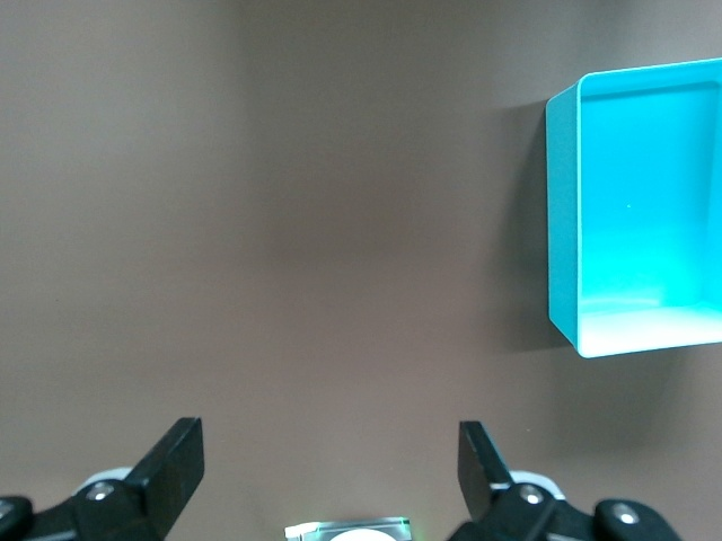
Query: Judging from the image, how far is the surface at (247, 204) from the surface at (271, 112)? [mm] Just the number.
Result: 120
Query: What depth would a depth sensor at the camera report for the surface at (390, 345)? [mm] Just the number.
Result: 620
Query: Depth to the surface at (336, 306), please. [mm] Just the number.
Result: 604
